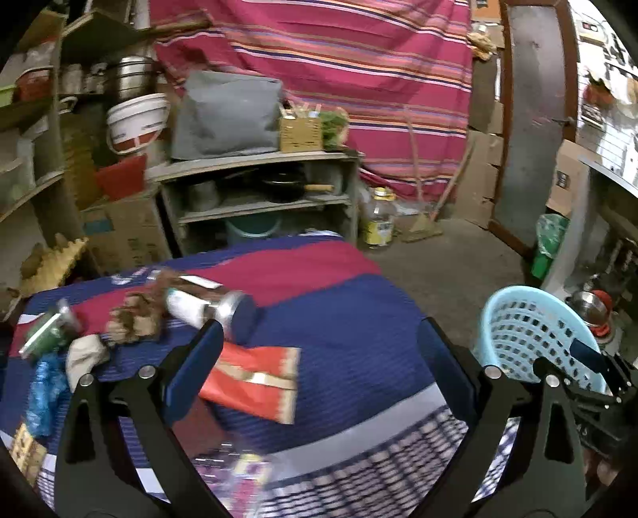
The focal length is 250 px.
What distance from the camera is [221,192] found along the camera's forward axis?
956 mm

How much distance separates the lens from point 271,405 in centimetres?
18.0

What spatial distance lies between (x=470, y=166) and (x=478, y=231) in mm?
469

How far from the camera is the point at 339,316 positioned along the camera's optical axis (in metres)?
0.273

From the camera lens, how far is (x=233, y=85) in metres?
0.706

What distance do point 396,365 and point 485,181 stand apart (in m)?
1.745

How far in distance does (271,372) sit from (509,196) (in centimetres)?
177.2

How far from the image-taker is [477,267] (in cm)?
116.9

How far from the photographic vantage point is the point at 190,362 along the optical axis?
0.240 ft

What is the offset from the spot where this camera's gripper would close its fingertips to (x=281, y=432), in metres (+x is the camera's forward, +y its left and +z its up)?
(0.037, 0.031, -0.117)

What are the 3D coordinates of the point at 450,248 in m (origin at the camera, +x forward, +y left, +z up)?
(1.334, -0.788, 0.036)

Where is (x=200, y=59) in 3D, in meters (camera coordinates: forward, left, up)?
(0.772, 0.548, 0.896)

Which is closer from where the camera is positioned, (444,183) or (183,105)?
(183,105)

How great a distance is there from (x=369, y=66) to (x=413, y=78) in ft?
1.004

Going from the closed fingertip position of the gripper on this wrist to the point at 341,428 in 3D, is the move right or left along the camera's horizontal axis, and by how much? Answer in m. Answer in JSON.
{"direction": "right", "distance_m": 0.020}

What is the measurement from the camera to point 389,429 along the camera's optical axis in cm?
16.4

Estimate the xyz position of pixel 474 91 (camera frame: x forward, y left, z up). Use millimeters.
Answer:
(1175, -1082, 1127)

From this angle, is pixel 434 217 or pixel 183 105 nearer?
pixel 183 105

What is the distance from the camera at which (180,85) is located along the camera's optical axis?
2.758ft

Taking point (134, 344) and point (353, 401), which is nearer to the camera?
point (353, 401)

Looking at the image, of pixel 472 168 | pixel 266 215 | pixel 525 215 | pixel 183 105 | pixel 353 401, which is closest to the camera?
pixel 353 401

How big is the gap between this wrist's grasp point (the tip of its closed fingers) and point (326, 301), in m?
0.164

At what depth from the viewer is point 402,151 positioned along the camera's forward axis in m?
1.319

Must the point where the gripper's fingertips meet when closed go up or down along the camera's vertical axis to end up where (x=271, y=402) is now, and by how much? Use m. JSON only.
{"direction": "down", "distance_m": 0.093}

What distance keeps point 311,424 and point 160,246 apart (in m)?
0.779

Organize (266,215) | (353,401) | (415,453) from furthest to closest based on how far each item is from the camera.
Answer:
(266,215), (353,401), (415,453)

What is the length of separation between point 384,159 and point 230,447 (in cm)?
144.4
